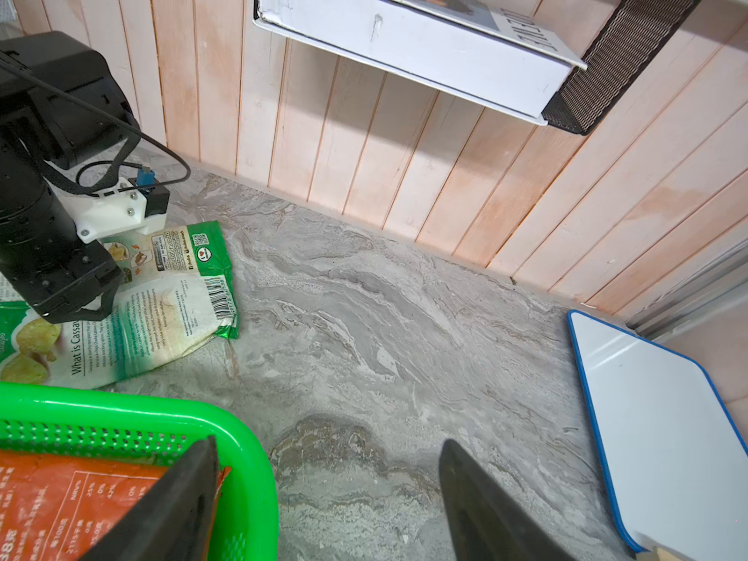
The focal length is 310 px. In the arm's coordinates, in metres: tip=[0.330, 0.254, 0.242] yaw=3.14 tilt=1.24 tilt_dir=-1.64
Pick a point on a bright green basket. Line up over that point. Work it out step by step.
Bright green basket: at (63, 421)
Going straight down, the gripper lands at: (276, 547)
Gap right in the picture: about -0.153 m
Gap up in the picture: about 0.048 m
Picture right, in the arm's axes = (cos(yaw), sin(yaw)) = (cos(3.14), sin(3.14)) = (-1.000, 0.002)
Picture up, in the arm's axes = (-sin(yaw), cos(yaw)) = (-0.002, -1.000)
Move = gap right * picture right + gap up * picture up = -0.153 * (-1.000, 0.002) + 0.048 * (-0.002, -1.000) = (0.153, -0.048) m
Target = tip + move = (0.330, 0.254) + (0.153, -0.048) = (0.483, 0.206) m
Distance to move = sqrt(0.153^2 + (-0.048)^2) = 0.160 m
Lined up already (within 0.02 m)? 0.160 >= 0.02, so no
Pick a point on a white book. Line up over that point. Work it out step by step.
White book: at (478, 51)
Going straight down, the gripper lands at: (276, 547)
Gap right in the picture: about 0.111 m
Gap up in the picture: about 0.271 m
Picture right, in the arm's axes = (cos(yaw), sin(yaw)) = (cos(3.14), sin(3.14)) = (-1.000, 0.002)
Picture up, in the arm's axes = (-sin(yaw), cos(yaw)) = (-0.002, -1.000)
Move = gap right * picture right + gap up * picture up = 0.111 * (-1.000, 0.002) + 0.271 * (-0.002, -1.000) = (-0.112, -0.271) m
Target = tip + move = (0.330, 0.254) + (-0.112, -0.271) = (0.218, -0.017) m
Distance to move = sqrt((-0.112)^2 + (-0.271)^2) = 0.293 m
Lined up already (within 0.02 m)? 0.293 >= 0.02, so no
